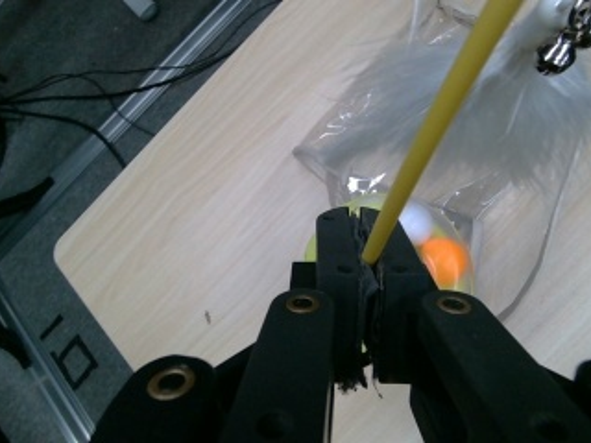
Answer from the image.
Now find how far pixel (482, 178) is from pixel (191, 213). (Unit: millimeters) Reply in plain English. Taking depth into account, pixel (191, 213) and pixel (482, 178) are 335 millimeters apart.
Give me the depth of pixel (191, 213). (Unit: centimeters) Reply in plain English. The range from the camera to pixel (191, 213) is 49.4 centimeters.
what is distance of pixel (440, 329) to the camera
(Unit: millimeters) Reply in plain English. From the lens, pixel (440, 329) is about 66 millimeters away.
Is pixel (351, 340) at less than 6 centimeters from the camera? No.
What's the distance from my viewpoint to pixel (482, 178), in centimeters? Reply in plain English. Pixel (482, 178) sits 40.8 centimeters from the camera.
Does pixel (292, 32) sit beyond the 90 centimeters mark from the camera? No.
